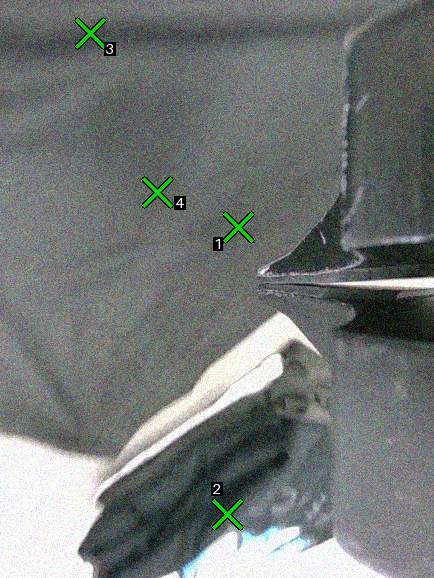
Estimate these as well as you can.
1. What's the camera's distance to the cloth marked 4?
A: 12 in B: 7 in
B: 7 in
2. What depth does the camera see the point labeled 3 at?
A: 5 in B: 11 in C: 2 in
A: 5 in
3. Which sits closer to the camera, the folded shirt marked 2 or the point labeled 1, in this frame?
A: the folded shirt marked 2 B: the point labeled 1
B: the point labeled 1
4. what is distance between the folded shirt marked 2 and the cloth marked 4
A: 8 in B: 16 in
A: 8 in
